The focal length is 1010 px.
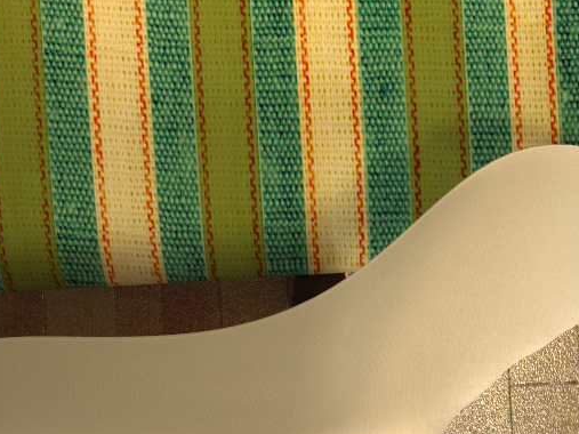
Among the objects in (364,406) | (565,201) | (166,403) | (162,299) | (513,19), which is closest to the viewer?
(364,406)

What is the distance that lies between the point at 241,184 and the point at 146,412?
36cm

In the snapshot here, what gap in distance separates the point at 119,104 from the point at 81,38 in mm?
69

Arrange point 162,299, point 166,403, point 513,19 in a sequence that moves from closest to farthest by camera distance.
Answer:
point 166,403 → point 513,19 → point 162,299

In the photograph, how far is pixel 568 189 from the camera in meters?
0.72

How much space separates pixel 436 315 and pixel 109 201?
16.4 inches

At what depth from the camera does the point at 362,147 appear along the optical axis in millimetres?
924

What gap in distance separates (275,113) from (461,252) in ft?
1.02

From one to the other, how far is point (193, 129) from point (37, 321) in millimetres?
481

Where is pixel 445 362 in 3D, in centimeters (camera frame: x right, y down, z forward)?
(9, 8, 58)

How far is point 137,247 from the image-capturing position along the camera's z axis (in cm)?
95

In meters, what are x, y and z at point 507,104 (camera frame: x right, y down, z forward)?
(0.20, -0.10, 0.92)

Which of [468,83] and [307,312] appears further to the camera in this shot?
[468,83]

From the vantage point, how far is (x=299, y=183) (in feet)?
3.05

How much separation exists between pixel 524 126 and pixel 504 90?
0.04m

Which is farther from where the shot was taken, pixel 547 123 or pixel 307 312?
pixel 547 123

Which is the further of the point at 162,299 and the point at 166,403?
the point at 162,299

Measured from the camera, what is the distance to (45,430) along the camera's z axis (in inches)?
22.5

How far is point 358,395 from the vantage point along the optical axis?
1.88 ft

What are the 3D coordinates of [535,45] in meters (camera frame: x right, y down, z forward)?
(0.22, -0.16, 0.91)

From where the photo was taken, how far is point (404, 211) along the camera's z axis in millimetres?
933

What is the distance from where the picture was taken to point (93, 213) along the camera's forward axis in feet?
3.07

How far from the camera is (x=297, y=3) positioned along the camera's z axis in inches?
35.9
